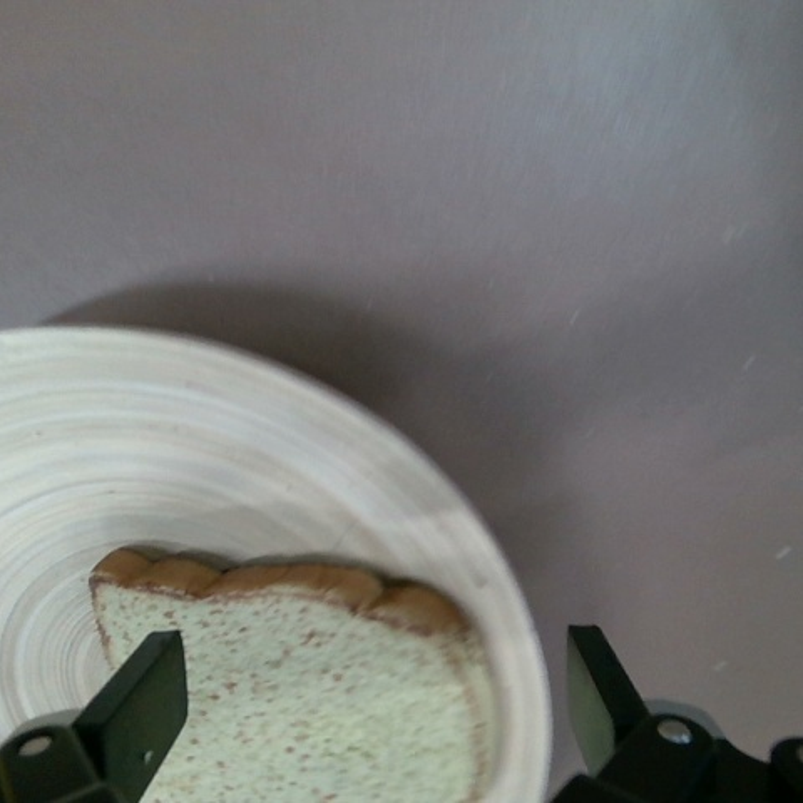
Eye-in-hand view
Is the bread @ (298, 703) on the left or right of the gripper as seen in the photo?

That's left.

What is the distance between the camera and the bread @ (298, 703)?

It's roughly 22.4 cm from the lens.

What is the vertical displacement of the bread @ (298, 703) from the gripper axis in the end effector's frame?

Go 5.1 cm down.

